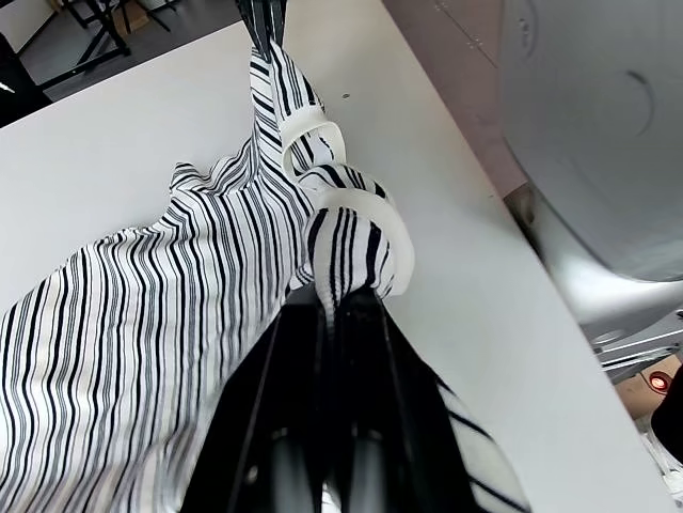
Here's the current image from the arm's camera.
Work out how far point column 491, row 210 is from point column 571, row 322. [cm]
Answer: approximately 9.2 cm
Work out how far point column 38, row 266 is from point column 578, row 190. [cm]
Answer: approximately 45.6 cm
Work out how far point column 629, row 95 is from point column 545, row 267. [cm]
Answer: approximately 12.4 cm
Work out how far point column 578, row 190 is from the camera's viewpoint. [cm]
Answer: approximately 14.3 cm
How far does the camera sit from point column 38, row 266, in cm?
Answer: approximately 32.8 cm
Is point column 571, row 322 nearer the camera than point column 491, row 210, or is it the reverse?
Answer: point column 571, row 322
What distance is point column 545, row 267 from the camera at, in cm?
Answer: approximately 20.8 cm
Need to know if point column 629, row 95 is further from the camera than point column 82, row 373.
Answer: no
